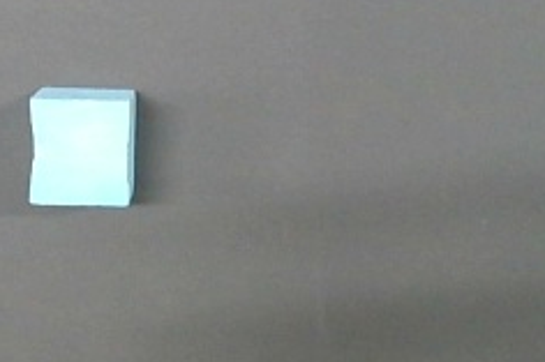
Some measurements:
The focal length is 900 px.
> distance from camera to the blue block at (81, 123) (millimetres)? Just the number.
507
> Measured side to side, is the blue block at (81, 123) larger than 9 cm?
No.
